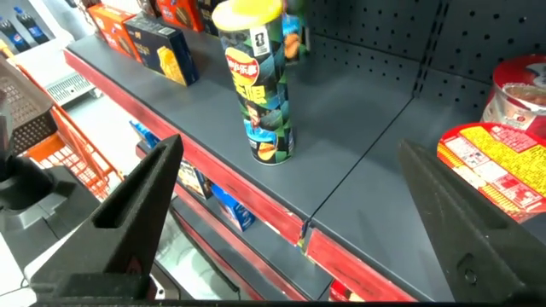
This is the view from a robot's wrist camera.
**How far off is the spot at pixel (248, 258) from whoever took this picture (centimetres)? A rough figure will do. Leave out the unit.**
81

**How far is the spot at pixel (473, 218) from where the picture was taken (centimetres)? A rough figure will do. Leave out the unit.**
8

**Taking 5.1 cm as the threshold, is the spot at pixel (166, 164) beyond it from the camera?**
yes

